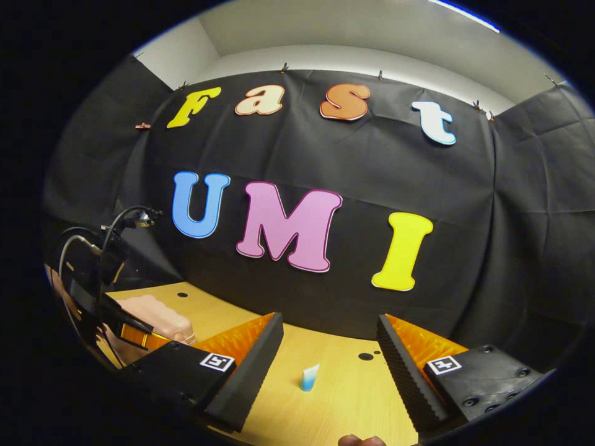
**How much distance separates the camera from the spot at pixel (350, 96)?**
Roughly 65.7 centimetres from the viewpoint.

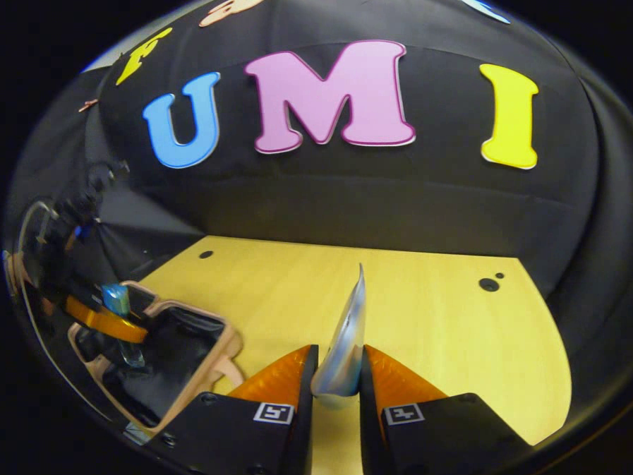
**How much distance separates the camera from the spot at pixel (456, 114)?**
Roughly 34.0 centimetres from the viewpoint.

